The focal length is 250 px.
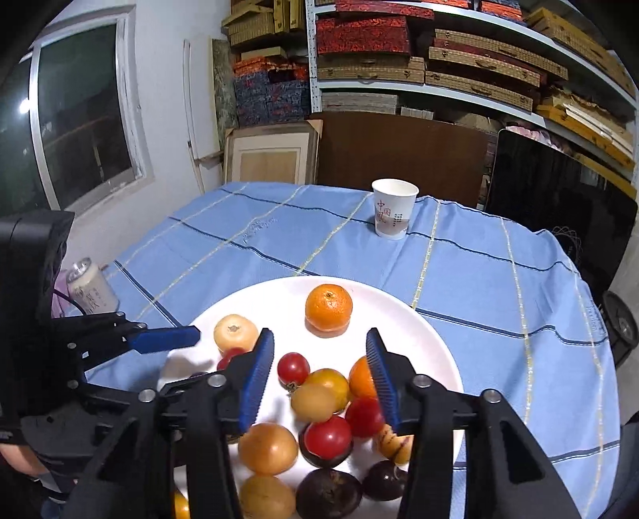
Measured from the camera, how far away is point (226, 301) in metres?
0.243

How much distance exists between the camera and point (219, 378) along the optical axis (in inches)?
3.02

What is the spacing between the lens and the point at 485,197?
0.951 m

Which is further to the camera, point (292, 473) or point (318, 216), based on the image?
point (318, 216)

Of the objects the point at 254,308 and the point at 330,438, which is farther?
the point at 254,308

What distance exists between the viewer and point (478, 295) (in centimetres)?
28.1

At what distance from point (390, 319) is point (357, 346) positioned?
0.042 metres

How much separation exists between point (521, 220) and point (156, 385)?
1.329 meters

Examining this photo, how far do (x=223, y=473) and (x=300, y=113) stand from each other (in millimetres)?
1495

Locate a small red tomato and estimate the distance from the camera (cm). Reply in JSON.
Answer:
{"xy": [294, 367], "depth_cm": 18.9}

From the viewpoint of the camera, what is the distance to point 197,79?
0.979 meters

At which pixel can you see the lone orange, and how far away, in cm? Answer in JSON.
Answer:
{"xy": [328, 308], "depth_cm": 22.5}

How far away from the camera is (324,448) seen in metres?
0.125

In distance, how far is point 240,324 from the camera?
0.214 metres

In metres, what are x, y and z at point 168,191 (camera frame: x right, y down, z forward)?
(-0.887, -0.468, 1.179)

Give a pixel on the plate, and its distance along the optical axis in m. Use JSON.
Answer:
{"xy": [419, 339], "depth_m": 0.209}

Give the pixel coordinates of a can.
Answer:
(90, 288)

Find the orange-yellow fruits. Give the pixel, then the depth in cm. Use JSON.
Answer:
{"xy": [268, 447], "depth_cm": 13.3}

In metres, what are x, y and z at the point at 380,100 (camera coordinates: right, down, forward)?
(0.289, -0.844, 0.968)

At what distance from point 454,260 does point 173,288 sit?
42.4cm

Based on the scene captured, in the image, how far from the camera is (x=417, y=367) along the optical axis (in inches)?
7.77
